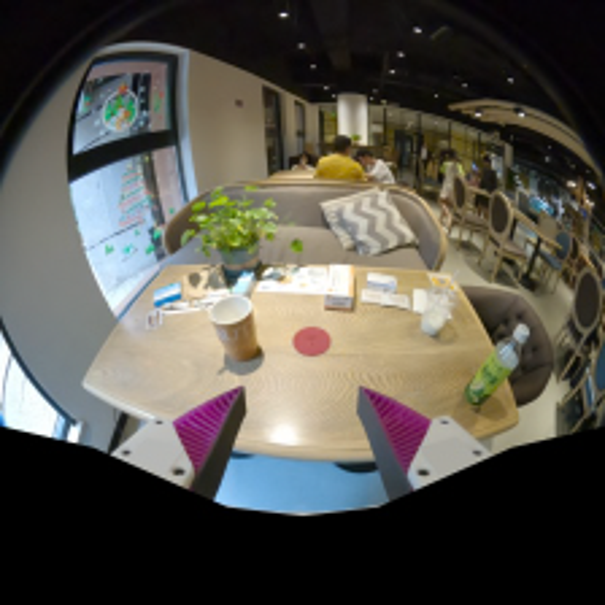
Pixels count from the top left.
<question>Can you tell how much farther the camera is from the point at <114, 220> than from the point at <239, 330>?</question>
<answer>roughly 0.603 metres</answer>
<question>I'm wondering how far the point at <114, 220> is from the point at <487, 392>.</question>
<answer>roughly 1.859 metres</answer>
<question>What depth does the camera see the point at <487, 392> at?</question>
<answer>roughly 0.334 metres</answer>
